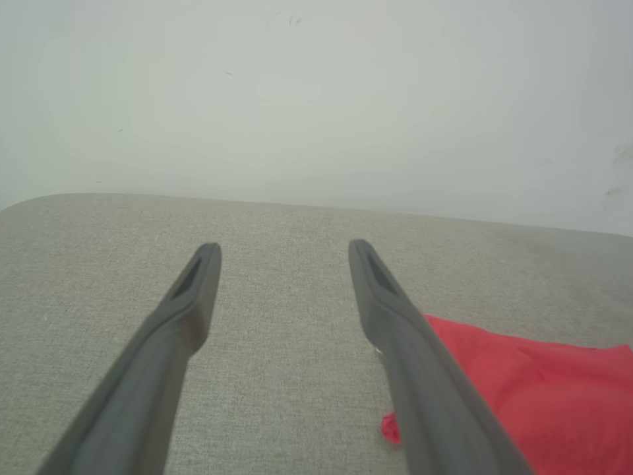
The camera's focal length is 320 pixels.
Is the separation between the surface at column 325, row 410 and the camera under 0.09 m?
Answer: no
Is the separation between the surface at column 359, row 263 and the camera under 0.04 m?
Answer: no
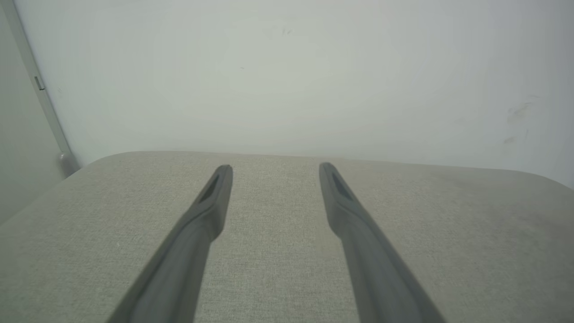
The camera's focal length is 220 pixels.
Is the separation between the surface at column 339, row 30 and the camera under 0.23 m?
Answer: no
Is the separation between the surface at column 336, row 190 and the camera under 0.05 m?
Answer: no
